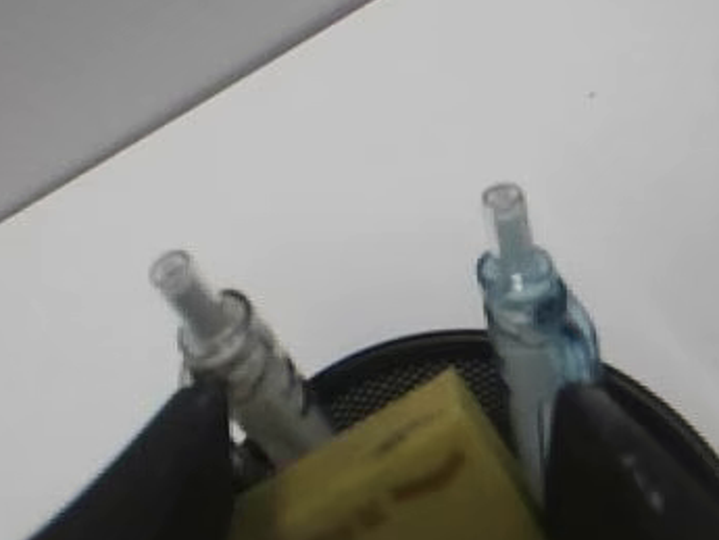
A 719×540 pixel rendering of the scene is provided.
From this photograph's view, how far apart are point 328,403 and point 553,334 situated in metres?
0.039

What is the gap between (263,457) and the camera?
0.483 ft

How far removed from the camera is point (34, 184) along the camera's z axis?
29.5cm

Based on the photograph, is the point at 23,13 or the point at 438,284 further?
the point at 438,284

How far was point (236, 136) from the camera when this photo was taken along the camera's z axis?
0.977 ft

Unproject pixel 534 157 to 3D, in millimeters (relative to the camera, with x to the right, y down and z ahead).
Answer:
(49, -31, 284)

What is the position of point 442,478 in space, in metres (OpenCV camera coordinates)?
(0.009, 0.022, 0.113)

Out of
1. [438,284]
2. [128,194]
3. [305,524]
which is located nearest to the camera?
[305,524]

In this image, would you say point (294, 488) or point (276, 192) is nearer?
point (294, 488)

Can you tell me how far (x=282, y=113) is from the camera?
0.300 meters

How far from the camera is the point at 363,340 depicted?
0.873 ft

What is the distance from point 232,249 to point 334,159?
0.128 ft

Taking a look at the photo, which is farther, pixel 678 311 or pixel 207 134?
pixel 207 134

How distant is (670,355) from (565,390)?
147mm

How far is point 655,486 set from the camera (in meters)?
0.095

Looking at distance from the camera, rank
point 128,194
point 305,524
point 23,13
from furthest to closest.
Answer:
point 128,194 → point 23,13 → point 305,524

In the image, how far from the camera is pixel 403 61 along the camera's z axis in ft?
0.995

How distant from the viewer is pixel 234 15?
289 mm

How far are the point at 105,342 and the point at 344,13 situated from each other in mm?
125

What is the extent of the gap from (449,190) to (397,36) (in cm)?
5.7

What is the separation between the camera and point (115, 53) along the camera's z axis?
27.5 centimetres

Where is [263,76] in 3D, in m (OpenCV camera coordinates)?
(-0.029, -0.059, 0.306)

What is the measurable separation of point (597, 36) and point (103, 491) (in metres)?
0.241
